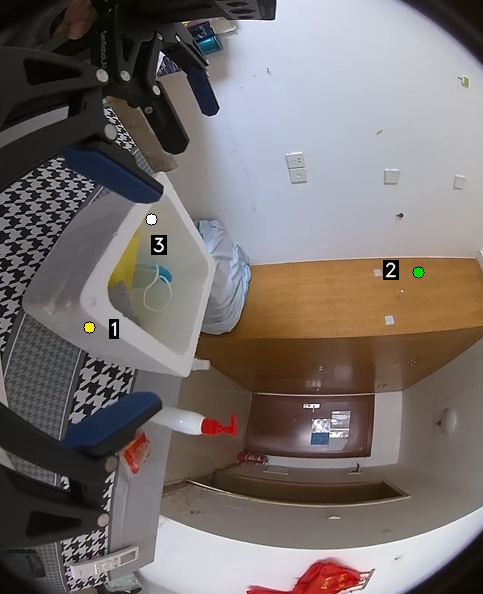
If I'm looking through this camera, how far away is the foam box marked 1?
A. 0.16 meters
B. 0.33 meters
A
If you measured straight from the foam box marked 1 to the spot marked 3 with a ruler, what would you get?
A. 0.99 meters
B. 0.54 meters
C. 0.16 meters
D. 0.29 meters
C
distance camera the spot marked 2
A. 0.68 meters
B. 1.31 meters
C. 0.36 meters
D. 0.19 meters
B
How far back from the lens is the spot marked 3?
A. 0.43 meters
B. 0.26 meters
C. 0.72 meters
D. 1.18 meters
B
